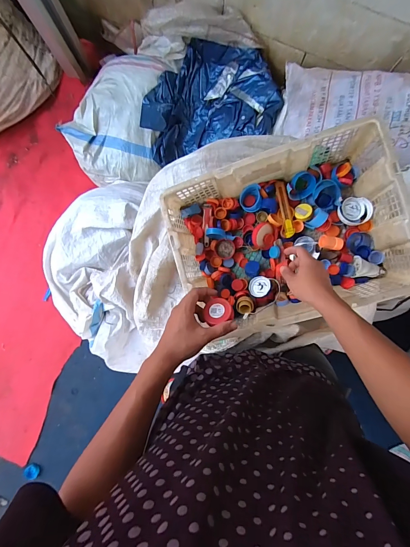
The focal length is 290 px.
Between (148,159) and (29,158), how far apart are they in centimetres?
71.6

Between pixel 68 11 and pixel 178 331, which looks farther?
pixel 68 11

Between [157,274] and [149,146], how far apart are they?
0.671 meters

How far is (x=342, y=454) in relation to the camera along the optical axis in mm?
285

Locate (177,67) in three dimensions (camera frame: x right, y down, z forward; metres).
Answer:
(-0.115, -0.851, 1.213)

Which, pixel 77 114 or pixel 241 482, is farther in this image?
pixel 77 114

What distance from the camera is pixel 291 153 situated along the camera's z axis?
0.623 m

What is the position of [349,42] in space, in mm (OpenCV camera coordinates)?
(467, -747, 950)

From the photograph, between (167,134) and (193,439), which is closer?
(193,439)

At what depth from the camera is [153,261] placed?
2.579ft

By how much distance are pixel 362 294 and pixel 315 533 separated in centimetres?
49.5

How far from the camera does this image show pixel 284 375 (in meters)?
0.510

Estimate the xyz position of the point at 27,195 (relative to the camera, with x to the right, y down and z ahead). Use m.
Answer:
(-0.901, -0.399, 1.494)

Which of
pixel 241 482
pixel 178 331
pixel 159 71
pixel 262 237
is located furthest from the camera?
pixel 159 71

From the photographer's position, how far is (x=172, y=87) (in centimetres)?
116.3

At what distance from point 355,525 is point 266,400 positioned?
198 millimetres

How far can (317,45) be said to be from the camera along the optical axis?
3.324ft

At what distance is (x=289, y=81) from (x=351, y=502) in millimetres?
1201

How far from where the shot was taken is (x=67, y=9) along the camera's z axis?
125.4 centimetres

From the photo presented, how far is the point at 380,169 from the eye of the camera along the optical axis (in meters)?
0.587

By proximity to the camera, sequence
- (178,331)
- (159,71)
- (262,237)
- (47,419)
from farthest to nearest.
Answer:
(47,419) → (159,71) → (262,237) → (178,331)

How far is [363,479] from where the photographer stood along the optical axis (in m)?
0.245

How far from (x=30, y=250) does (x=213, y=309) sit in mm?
1364
